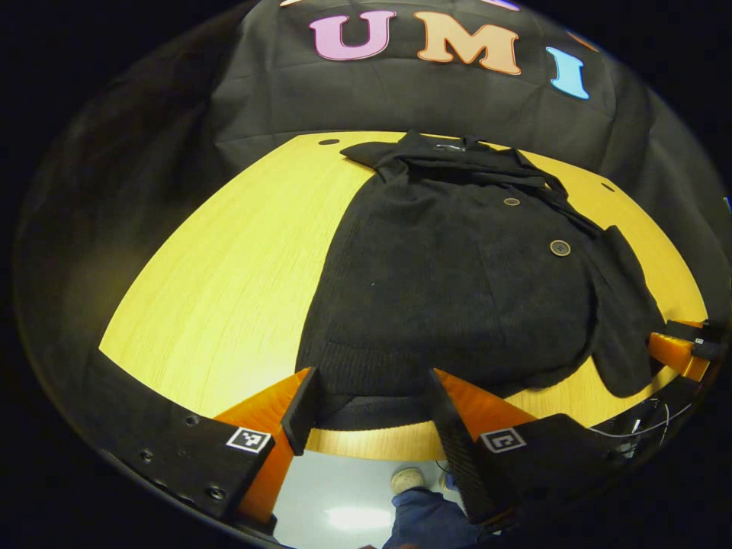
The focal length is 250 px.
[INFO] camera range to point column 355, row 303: 16 centimetres
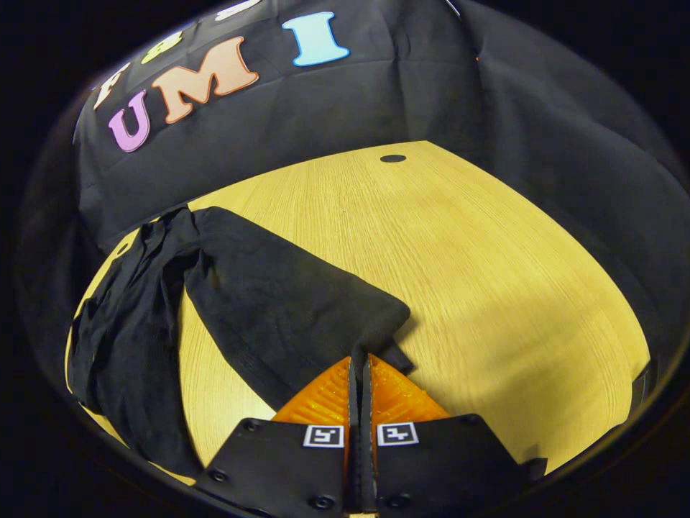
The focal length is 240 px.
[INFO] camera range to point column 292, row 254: 24 centimetres
